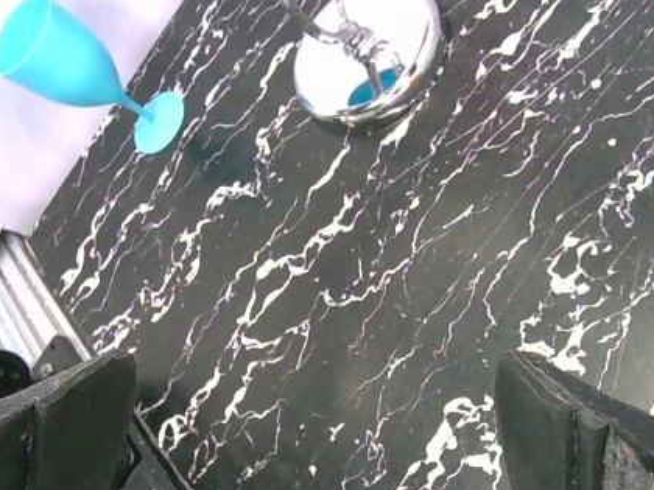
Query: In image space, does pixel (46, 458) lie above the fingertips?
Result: no
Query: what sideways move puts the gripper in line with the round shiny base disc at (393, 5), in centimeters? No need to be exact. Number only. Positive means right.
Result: 5
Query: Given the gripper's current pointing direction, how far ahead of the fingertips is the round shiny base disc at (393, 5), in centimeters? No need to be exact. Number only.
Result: 43
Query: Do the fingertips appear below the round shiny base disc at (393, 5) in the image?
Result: yes
